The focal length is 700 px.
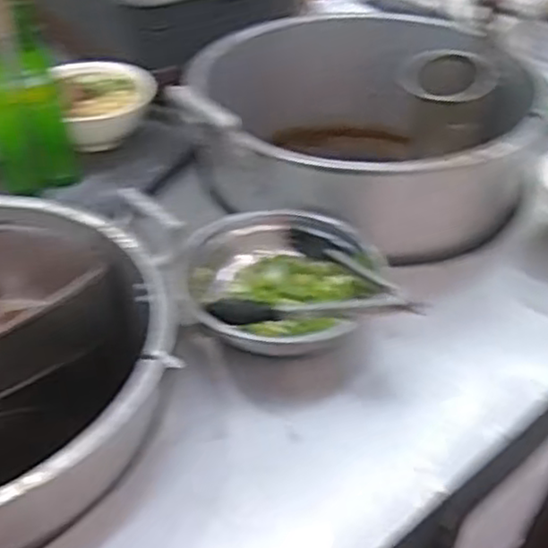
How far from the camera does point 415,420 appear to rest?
2.293 feet

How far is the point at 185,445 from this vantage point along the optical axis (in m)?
0.651

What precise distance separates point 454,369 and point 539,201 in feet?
1.059

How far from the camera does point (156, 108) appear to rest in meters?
1.103

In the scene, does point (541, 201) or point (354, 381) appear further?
point (541, 201)

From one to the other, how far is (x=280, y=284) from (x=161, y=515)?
1.015ft

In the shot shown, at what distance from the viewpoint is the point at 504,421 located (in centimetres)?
68.4

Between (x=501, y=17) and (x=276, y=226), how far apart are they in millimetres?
568

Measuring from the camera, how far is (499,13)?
3.692 ft

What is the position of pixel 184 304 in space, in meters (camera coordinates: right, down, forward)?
(-0.091, 0.034, 0.719)

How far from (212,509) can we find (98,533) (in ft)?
0.329

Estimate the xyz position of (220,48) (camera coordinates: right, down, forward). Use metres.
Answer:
(-0.078, -0.325, 1.081)

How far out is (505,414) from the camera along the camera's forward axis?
693 mm

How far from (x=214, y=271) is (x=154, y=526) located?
1.068 feet

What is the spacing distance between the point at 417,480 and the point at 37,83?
0.698 meters

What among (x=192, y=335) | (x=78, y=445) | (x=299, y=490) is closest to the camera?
(x=78, y=445)

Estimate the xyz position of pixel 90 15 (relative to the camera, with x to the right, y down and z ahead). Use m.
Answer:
(-0.321, -0.446, 1.306)

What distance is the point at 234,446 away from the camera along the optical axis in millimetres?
654

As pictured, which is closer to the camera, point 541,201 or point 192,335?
point 192,335

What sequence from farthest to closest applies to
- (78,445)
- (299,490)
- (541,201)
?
(541,201), (299,490), (78,445)

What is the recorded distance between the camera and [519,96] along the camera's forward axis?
1076mm

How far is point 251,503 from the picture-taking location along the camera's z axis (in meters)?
0.607

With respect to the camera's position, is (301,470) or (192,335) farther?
(192,335)
